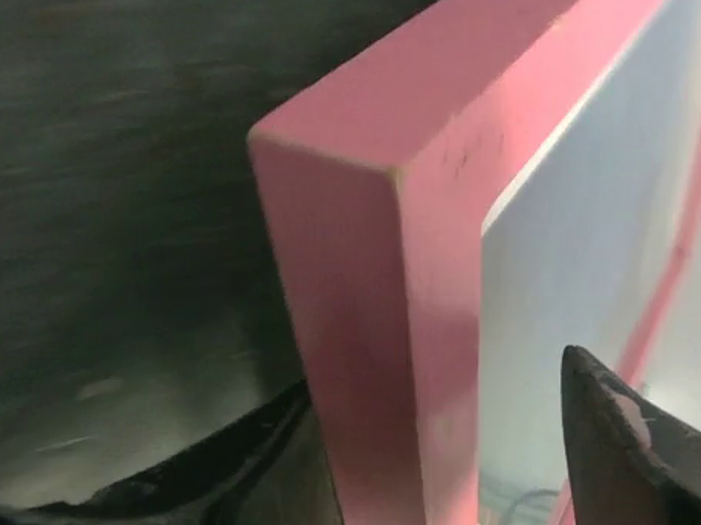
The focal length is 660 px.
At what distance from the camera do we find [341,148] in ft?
0.26

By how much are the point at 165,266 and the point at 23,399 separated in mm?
30

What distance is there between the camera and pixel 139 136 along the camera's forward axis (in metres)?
0.11

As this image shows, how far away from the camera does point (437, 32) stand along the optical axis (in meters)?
0.11

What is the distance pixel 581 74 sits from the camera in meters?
0.13

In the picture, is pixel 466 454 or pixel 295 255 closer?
pixel 295 255

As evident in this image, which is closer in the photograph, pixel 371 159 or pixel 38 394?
pixel 371 159

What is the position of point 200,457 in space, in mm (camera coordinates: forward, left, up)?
(89, 19, -25)

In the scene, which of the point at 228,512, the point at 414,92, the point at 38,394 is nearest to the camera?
the point at 228,512

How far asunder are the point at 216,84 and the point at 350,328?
0.05m

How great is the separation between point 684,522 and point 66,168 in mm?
93

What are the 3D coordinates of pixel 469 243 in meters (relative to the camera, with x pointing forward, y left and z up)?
(0.099, -0.018, 0.003)

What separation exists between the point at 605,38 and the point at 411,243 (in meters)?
0.09

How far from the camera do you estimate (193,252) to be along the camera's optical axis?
12.7 centimetres

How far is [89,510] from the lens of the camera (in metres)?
0.07

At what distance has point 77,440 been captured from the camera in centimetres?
12.2

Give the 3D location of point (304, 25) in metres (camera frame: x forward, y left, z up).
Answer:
(0.129, 0.008, 0.045)

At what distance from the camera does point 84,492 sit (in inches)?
4.98

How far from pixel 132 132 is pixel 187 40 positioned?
17 millimetres

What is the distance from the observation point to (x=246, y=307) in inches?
5.65

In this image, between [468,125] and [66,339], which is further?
[66,339]

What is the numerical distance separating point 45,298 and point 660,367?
0.73 m

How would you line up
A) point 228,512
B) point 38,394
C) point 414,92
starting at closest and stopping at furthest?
1. point 228,512
2. point 414,92
3. point 38,394
